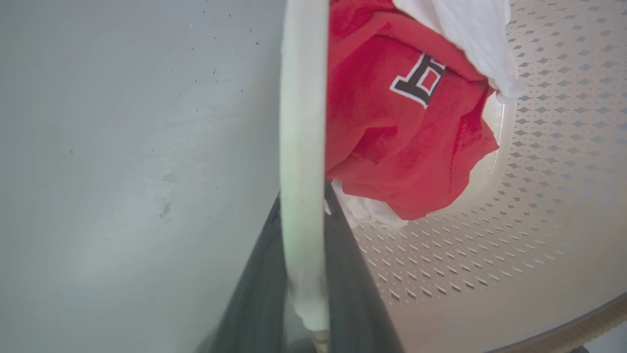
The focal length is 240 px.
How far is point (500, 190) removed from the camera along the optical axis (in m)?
0.30

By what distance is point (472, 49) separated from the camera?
0.540 feet

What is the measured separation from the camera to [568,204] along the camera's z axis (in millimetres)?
243

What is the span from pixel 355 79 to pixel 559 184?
270 mm

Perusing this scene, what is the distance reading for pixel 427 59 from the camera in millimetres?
166

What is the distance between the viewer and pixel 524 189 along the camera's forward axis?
28.1 cm

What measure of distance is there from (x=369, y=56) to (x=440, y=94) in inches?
2.60

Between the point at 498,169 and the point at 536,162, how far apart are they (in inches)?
1.57

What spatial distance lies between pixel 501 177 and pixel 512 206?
0.04 metres

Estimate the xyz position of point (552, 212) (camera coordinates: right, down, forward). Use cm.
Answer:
(26.3, 4.8, 25.2)

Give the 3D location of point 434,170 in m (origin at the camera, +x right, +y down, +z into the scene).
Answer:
(0.108, 0.001, 0.211)

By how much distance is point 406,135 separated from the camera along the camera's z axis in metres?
0.17

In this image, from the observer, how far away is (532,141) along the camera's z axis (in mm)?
270

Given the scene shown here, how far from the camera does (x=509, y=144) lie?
0.960 feet

